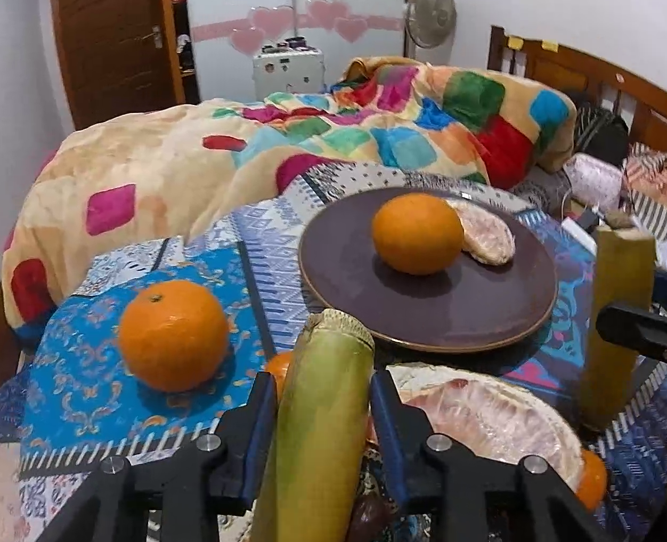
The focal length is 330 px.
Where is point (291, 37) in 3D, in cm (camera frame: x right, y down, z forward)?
(-24.0, -141.0, 159.0)

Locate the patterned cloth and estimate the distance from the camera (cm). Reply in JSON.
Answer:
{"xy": [74, 381], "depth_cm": 16.7}

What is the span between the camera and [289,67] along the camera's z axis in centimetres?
140.8

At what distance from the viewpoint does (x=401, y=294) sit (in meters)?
0.21

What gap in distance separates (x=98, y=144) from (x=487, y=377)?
28.22 inches

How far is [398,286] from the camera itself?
219mm

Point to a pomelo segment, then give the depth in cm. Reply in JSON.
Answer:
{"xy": [489, 234], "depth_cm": 23.7}

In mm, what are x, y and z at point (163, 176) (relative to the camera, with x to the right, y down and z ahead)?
(-261, -152, 444)

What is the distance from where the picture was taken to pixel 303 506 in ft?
0.28

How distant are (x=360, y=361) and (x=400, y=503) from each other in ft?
0.19

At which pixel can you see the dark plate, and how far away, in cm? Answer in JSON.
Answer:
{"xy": [473, 306], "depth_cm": 20.3}

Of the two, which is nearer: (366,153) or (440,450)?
(440,450)

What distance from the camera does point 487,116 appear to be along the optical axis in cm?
59.9

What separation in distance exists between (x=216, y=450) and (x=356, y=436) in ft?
0.17

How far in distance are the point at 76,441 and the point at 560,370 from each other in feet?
1.01

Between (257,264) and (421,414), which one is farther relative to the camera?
(257,264)

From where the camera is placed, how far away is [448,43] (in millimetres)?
1520

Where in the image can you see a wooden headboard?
[644,114]

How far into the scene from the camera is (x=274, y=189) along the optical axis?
422mm

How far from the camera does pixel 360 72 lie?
96.5 centimetres

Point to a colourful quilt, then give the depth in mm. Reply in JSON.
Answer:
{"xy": [218, 168], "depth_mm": 470}

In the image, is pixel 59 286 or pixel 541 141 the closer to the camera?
pixel 59 286
